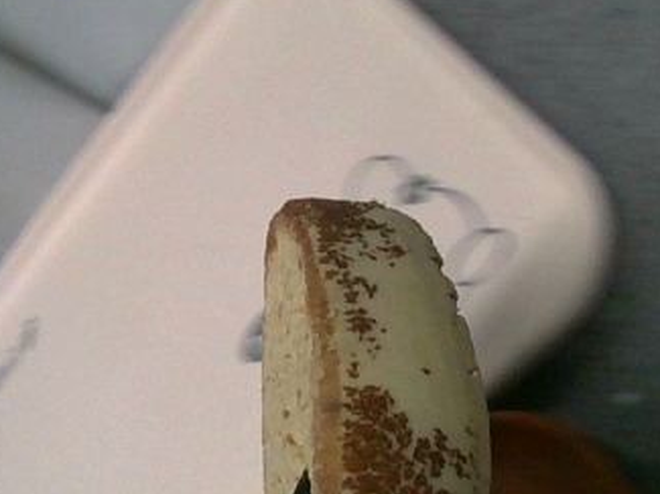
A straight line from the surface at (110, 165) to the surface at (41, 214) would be 4.7cm long.
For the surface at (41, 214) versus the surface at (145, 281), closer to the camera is the surface at (145, 281).
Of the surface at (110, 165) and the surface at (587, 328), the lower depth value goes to the surface at (587, 328).
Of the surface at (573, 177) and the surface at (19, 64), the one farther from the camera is the surface at (19, 64).
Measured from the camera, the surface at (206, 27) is 37.7cm away.
